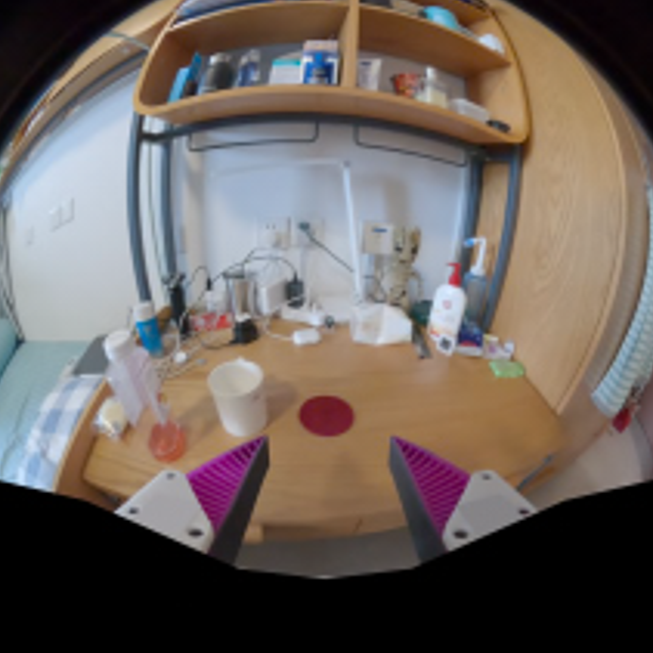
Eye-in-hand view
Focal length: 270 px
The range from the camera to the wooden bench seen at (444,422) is 393 mm.
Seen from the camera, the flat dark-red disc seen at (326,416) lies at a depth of 406 mm.
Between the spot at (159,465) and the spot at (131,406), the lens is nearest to the spot at (131,406).
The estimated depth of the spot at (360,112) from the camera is 414 mm.
